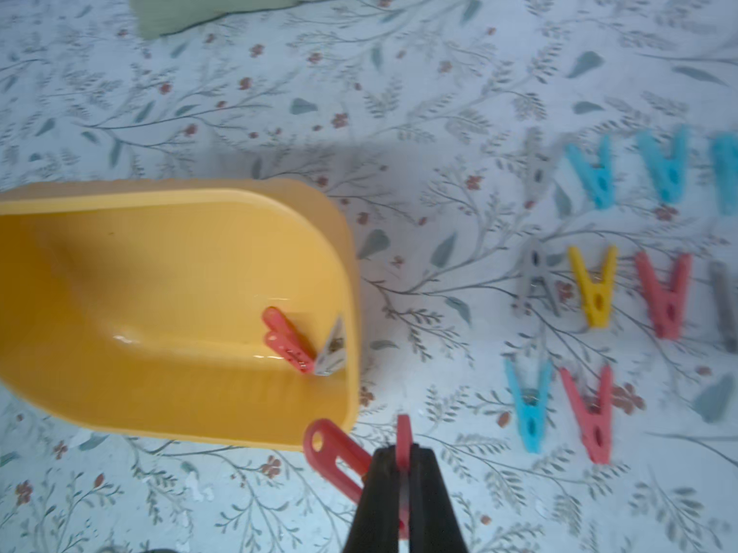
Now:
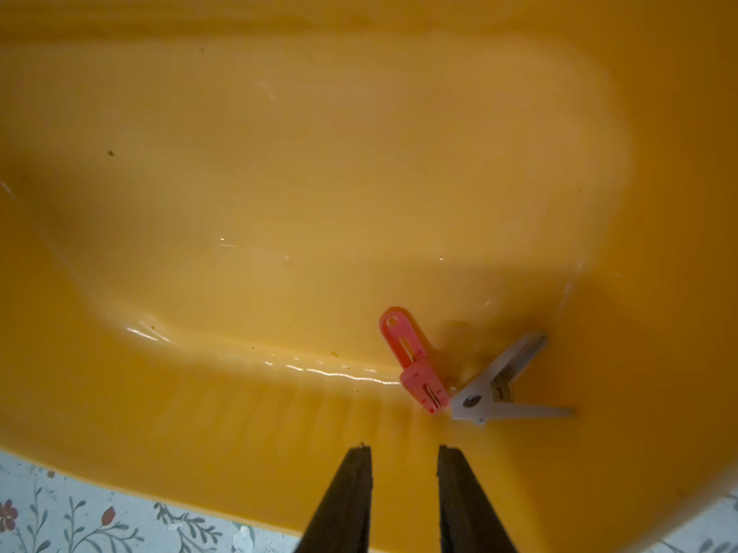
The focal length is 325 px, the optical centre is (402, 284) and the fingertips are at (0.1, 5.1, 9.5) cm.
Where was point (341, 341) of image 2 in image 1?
[252, 336]
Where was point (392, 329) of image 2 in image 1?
[269, 319]
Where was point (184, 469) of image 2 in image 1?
[151, 420]
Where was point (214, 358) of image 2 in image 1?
[172, 352]
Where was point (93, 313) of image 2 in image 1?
[99, 331]
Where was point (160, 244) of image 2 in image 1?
[143, 284]
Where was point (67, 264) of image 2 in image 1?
[86, 300]
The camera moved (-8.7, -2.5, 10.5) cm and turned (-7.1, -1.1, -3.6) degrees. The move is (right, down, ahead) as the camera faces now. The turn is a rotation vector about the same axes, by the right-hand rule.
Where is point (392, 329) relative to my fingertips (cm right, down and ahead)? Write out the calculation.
In image 1: (269, 319)
Lens distortion: small
With the camera's turn undone = (269, 319) rotated by (7.1, 1.1, 3.6) degrees = (276, 270)
Shift in x = 276 - 392 = -116 px
Pixels from centre = 276 - 402 = -126 px
Depth = (focal length * move right - pixels from centre * move ahead) / shift = (325 * (-8.7) - (-126) * 10.5) / (-116) = (-2827.5 - (-1323)) / (-116) = -1504.5 / (-116) = 13.0 cm
Right of the camera = (x - centre x) * depth / focal length = (392 - 402) * 13.0 / 325 = -0.4 cm
Down from the camera = (y - centre y) * depth / focal length = (329 - 284) * 13.0 / 325 = 1.8 cm
Offset = (right, down, depth) - fingertips = (-0.4, 1.8, 13.0) - (0.1, 5.1, 9.5) = (-0.5, -3.3, 3.5) cm
Between the fingers? no
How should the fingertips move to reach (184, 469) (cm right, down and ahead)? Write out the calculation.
In image 1: (151, 420)
Lens distortion: small
With the camera's turn undone = (151, 420) rotated by (7.1, 1.1, 3.6) degrees = (164, 359)
Shift in y = 359 - 469 = -110 px
Pixels from centre = 359 - 284 = 75 px
Depth = (focal length * move down - pixels from centre * move ahead) / shift = (325 * (-2.5) - 75 * 10.5) / (-110) = (-812.5 - 787.5) / (-110) = -1600 / (-110) = 14.5 cm
Right of the camera: about -9.8 cm
Down from the camera: about 7.7 cm
Offset = (right, down, depth) - fingertips = (-9.8, 7.7, 14.5) - (0.1, 5.1, 9.5) = (-9.9, 2.6, 5.0) cm
Between the fingers? no
